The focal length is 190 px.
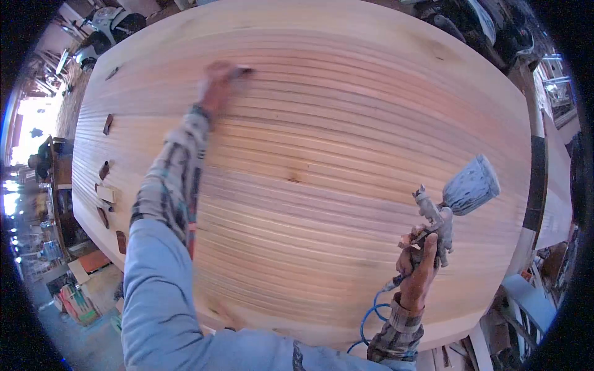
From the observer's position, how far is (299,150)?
37.8cm

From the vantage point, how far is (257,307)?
1.391 feet

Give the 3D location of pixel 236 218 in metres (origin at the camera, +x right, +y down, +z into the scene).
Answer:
(-0.130, 0.084, 0.401)

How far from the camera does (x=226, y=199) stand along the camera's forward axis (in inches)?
15.85

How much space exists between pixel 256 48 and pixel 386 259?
565mm

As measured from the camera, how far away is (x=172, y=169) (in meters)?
0.263

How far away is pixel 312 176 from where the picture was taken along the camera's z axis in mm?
379

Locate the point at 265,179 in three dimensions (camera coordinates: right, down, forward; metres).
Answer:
(-0.061, -0.002, 0.390)

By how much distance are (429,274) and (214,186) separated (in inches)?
18.35

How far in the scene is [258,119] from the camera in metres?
0.380

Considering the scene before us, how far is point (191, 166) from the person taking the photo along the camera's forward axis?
11.91 inches

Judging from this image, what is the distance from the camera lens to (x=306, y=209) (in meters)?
0.384

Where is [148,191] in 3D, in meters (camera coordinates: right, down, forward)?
(-0.227, 0.018, 0.229)

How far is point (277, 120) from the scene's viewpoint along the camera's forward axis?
1.231ft
